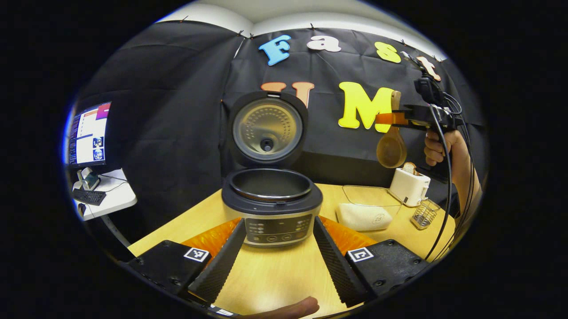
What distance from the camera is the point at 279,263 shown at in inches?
7.96

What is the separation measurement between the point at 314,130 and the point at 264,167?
15.30 inches

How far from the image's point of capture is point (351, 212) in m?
0.337

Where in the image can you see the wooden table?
(275, 274)

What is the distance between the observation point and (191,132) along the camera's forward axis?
653mm

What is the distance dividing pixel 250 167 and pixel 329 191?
1.306ft

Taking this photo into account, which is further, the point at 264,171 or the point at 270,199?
the point at 264,171

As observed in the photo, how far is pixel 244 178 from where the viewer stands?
0.328 meters

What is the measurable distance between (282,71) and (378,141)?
69.8 centimetres

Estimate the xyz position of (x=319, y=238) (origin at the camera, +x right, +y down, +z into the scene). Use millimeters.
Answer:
(35, 84, 113)

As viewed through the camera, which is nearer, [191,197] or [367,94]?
[367,94]

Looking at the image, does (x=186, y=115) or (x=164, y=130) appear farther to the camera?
(x=186, y=115)

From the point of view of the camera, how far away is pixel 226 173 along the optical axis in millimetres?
854

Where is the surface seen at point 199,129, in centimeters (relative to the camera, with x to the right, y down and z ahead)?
(-48.1, -20.9, 68.9)

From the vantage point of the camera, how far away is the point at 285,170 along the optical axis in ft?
1.272

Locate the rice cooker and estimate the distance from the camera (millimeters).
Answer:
(272, 206), 210 millimeters

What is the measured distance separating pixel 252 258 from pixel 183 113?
2.629 ft

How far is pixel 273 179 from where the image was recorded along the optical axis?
38.2cm

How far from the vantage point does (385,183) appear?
0.623 m

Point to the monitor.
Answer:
[86, 139]
